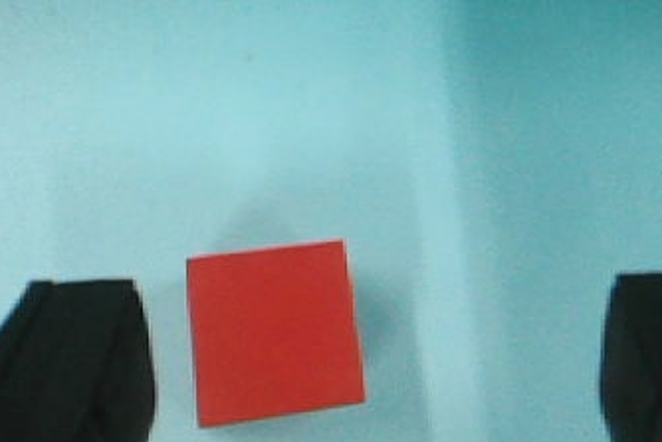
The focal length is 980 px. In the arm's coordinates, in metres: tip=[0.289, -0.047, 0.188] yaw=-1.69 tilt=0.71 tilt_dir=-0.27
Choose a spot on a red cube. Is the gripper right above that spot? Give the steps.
Red cube: at (276, 330)
Going straight down, the gripper lands at: (294, 360)
Error right in the picture ≈ -0.004 m
Error up in the picture ≈ 0.006 m
Picture right, in the arm's axes = (cos(yaw), sin(yaw)) = (cos(-1.69), sin(-1.69)) = (-0.119, -0.993)
Picture up, in the arm's axes = (-sin(yaw), cos(yaw)) = (0.993, -0.119)
Move = error right × picture right + error up × picture up = -0.004 × (-0.119, -0.993) + 0.006 × (0.993, -0.119) = (0.006, 0.003) m
New position = tip + move = (0.289, -0.047) + (0.006, 0.003) = (0.295, -0.044) m
Length of the move = √(0.006² + 0.003²) = 0.007 m
Lined up (within 0.02 m)? 0.007 < 0.02, so yes
